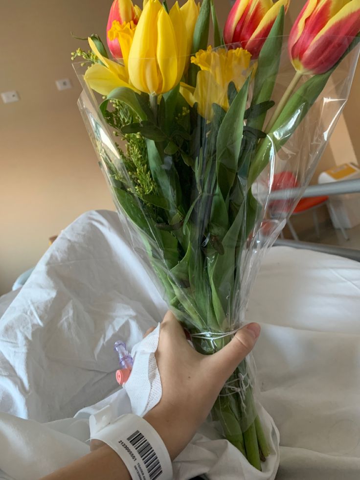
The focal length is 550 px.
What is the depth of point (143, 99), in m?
0.443
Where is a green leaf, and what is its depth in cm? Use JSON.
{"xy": [267, 68], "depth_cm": 44.1}
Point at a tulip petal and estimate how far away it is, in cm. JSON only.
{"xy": [167, 51], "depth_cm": 41.5}
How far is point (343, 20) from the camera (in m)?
0.390
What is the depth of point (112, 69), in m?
0.438
